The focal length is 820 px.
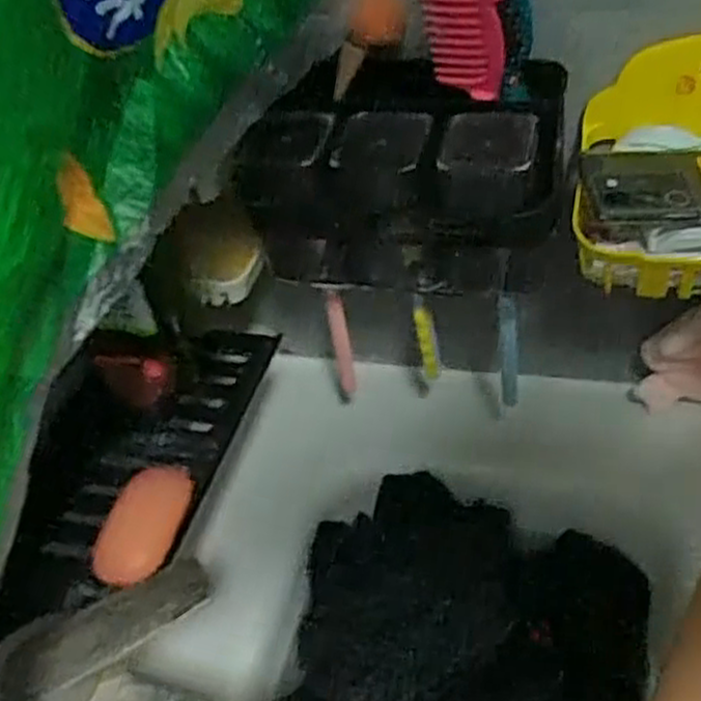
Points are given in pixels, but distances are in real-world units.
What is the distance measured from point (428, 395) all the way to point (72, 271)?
48.7 centimetres

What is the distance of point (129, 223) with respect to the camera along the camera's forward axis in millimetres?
389

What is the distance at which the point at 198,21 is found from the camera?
0.421 meters

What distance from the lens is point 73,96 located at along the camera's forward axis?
36.1 centimetres

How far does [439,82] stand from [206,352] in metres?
0.283

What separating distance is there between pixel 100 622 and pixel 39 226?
0.247 m

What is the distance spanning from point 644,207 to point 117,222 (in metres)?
0.339

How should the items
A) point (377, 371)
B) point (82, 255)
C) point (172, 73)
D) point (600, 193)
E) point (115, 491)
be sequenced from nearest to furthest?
point (82, 255) → point (172, 73) → point (600, 193) → point (115, 491) → point (377, 371)

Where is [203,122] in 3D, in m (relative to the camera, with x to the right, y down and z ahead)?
(-0.078, -0.122, 0.442)

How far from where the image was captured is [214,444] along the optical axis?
623 millimetres

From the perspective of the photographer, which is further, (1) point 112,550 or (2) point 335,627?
(2) point 335,627

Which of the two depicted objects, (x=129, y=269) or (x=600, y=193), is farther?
(x=600, y=193)

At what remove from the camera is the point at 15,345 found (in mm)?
331

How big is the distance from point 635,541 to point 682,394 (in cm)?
13.7

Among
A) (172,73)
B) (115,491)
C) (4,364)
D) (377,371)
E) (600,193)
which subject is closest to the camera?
(4,364)

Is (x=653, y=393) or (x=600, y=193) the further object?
(x=653, y=393)

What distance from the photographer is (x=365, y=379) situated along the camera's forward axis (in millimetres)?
822

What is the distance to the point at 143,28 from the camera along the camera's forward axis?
1.285 feet

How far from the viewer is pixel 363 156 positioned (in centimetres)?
54.5

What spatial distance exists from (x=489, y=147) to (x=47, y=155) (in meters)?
0.285

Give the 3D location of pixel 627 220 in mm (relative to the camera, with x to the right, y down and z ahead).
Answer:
(185, -87, 533)

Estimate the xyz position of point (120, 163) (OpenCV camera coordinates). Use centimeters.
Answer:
(-10.7, -8.7, 38.8)

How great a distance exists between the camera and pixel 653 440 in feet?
2.390
